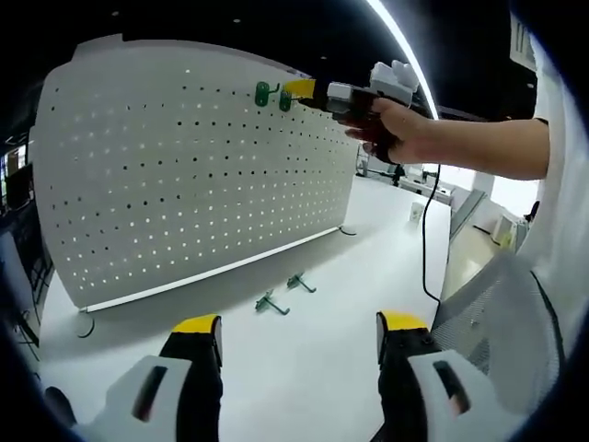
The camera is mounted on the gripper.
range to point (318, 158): 16.6 inches
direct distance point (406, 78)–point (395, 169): 85.5 inches
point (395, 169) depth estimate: 80.9 inches
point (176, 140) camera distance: 8.1 inches
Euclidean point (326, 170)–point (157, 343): 18.8 inches
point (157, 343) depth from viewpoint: 6.7 inches
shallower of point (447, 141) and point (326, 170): point (447, 141)
